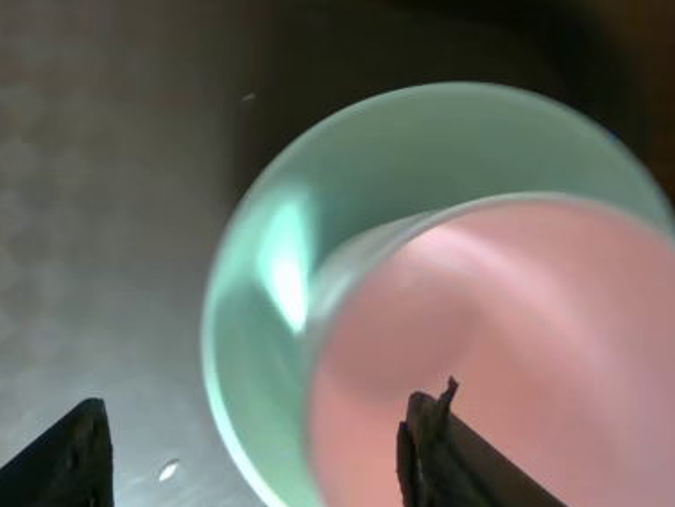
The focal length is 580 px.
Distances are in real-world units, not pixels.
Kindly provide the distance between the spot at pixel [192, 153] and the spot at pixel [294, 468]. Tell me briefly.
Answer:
Straight line: 3.8 inches.
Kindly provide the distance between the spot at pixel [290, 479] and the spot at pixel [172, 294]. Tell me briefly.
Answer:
Straight line: 2.7 inches.
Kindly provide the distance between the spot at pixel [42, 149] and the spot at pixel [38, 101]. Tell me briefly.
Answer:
Straight line: 0.6 inches.
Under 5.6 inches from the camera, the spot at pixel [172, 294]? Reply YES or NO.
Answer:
NO
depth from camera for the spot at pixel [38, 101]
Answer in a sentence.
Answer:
It's 6.6 inches away.
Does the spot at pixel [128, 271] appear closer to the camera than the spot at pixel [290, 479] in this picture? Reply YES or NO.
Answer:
NO
